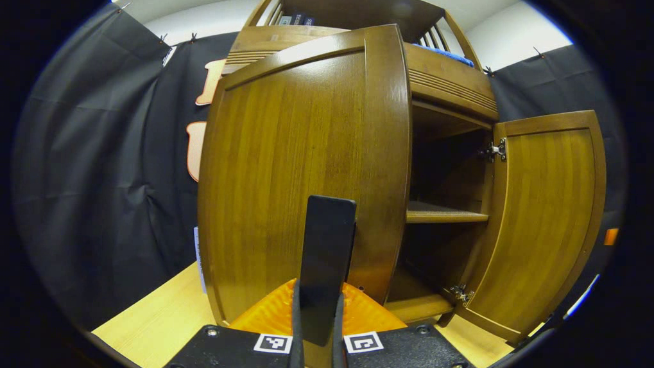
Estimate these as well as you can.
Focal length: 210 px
- Please report the distance between the lens and the point at (316, 327). Answer in mm.
- 115 mm
- Please report the distance between the lens and the point at (178, 110). Answer in mm.
- 811 mm
- Please report the distance between the lens and the point at (330, 176). Answer in mm.
- 168 mm
- Please report the distance between the lens and the point at (343, 174). Answer in mm.
- 163 mm
- Please report the distance between the lens and the point at (283, 37). Answer in mm.
- 283 mm
- Please report the distance between the lens and the point at (332, 208). Answer in mm.
- 114 mm
